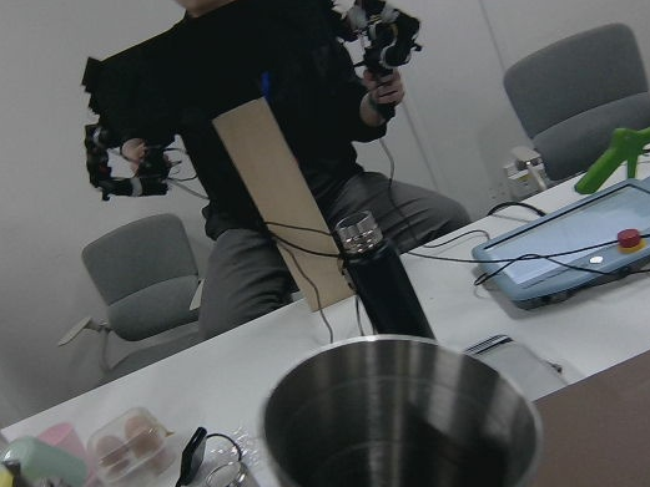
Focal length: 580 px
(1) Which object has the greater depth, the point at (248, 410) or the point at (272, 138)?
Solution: The point at (272, 138)
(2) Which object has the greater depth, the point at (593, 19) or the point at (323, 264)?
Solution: The point at (593, 19)
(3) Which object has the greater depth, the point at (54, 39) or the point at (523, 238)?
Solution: The point at (54, 39)
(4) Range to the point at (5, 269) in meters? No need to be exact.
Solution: 2.26 m
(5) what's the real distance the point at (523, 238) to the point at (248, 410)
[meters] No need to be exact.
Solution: 0.51 m
